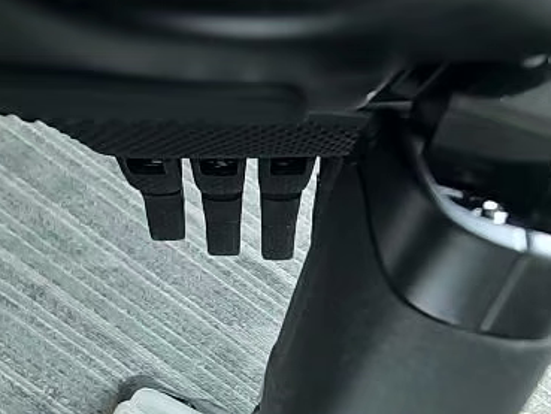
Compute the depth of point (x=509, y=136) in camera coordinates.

The depth is 64 millimeters.

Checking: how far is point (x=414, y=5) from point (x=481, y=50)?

Roughly 11 millimeters in a straight line.

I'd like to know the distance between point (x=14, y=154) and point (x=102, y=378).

Roughly 327 millimeters in a straight line.

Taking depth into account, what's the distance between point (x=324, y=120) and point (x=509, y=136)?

Approximately 30 millimeters.

